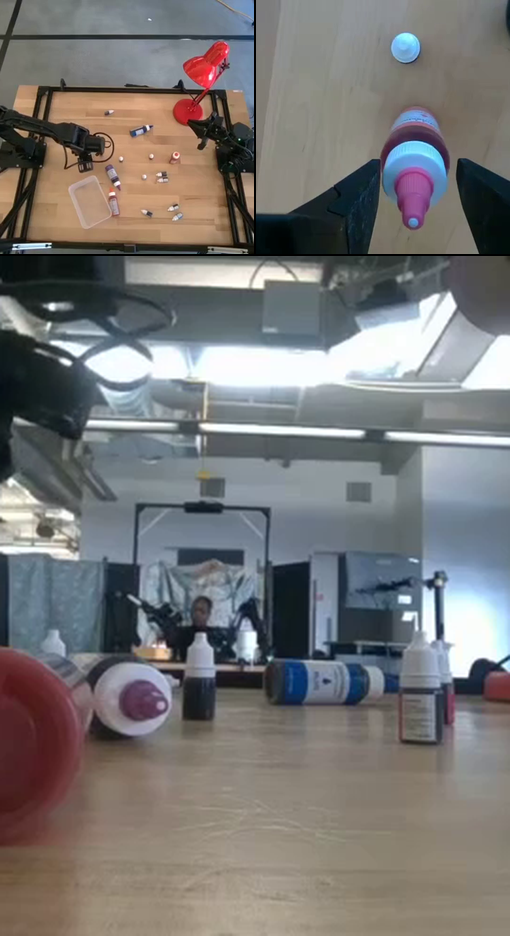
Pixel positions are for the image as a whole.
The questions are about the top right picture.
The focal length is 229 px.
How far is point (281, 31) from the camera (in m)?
0.177
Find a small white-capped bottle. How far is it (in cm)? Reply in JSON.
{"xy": [404, 48], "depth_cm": 14.2}
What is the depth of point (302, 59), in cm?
18.1
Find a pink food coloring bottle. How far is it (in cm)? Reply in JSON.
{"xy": [412, 152], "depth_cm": 9.7}
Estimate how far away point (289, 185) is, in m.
0.211
